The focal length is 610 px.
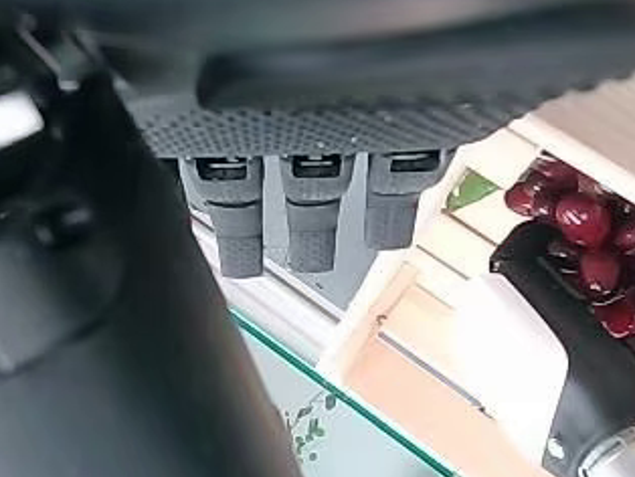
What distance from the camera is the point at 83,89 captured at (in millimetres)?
54

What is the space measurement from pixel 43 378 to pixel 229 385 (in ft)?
0.066

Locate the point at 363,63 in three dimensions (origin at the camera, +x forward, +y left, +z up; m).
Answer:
(0.057, -0.003, 0.015)

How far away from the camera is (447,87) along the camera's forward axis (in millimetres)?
62

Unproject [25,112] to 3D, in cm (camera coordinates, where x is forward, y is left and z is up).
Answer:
(5.0, 2.4, 1.0)

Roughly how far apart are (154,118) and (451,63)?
0.033 meters

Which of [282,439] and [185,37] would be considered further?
[282,439]

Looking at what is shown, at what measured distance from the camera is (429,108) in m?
0.069

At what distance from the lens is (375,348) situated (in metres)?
0.573

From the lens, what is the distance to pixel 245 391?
0.067 meters

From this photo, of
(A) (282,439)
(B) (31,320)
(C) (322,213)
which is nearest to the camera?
(B) (31,320)

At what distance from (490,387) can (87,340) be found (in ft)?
1.075

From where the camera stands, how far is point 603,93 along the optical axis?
0.237 m

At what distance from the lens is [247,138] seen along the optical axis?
83mm

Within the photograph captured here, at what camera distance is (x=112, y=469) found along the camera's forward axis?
0.056m

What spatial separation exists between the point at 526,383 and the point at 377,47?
301 millimetres

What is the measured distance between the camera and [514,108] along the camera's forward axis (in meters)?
0.071

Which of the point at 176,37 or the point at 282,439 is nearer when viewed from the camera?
the point at 176,37

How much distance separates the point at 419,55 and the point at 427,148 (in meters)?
0.034

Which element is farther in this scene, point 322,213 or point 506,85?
point 322,213

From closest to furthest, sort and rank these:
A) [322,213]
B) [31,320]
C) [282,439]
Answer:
1. [31,320]
2. [282,439]
3. [322,213]

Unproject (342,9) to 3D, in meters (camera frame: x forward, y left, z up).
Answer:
(0.051, -0.002, 0.017)
